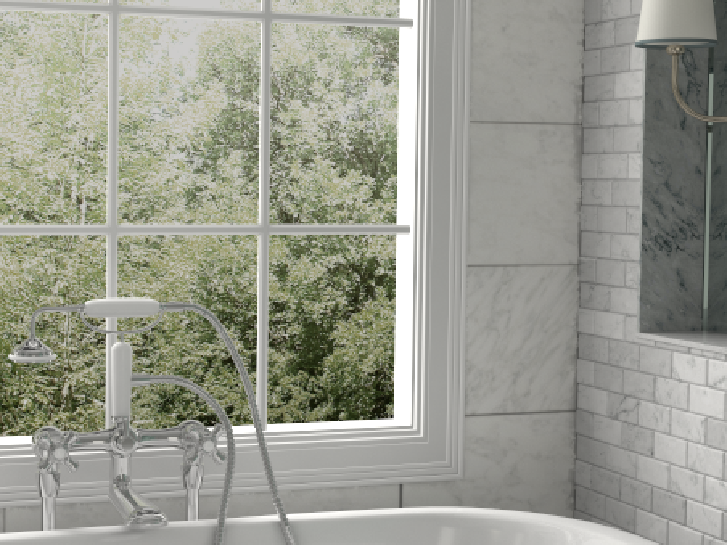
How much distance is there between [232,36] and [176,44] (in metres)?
0.36

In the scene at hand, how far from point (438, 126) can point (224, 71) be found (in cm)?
523

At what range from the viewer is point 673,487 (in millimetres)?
3450

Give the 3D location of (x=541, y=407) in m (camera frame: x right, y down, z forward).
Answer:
(0.46, 0.35, 3.79)

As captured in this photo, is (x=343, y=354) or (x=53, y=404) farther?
(x=343, y=354)

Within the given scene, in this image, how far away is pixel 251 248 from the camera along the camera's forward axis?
8823 mm

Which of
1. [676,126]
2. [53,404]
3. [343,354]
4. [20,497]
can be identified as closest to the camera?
[20,497]

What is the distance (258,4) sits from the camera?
8.73 m

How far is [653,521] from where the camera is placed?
3.52 m

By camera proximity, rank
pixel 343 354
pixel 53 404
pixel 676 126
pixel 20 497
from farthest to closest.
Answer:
pixel 343 354 > pixel 53 404 > pixel 676 126 > pixel 20 497

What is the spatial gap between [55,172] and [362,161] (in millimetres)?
1976

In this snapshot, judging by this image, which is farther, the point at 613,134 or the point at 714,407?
the point at 613,134

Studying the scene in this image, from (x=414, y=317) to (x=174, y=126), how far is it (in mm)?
5195

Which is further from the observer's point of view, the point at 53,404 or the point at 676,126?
the point at 53,404

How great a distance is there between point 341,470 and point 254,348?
17.5 ft

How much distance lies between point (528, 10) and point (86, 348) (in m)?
5.31

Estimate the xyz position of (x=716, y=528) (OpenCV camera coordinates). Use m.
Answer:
(0.79, 0.57, 3.30)

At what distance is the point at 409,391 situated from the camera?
3.66 m

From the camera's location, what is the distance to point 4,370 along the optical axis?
826 centimetres

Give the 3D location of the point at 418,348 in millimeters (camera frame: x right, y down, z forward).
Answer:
(137, 190, 3635)

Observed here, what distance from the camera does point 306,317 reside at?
900cm

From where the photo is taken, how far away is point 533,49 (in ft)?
12.2

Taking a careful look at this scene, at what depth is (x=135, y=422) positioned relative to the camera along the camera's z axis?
8600 mm
